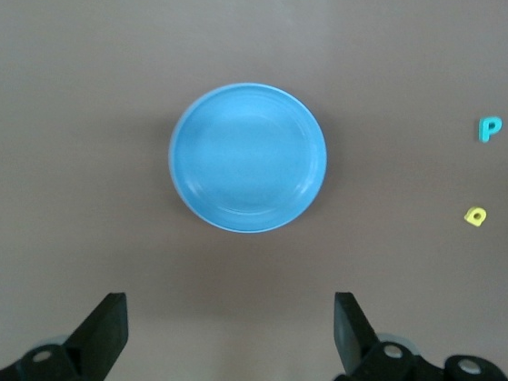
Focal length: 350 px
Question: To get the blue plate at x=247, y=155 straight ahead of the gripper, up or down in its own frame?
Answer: Go up.

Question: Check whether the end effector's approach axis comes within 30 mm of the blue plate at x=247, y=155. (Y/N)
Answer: N.

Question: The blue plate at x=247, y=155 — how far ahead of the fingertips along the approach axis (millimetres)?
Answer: Looks like 304 mm.

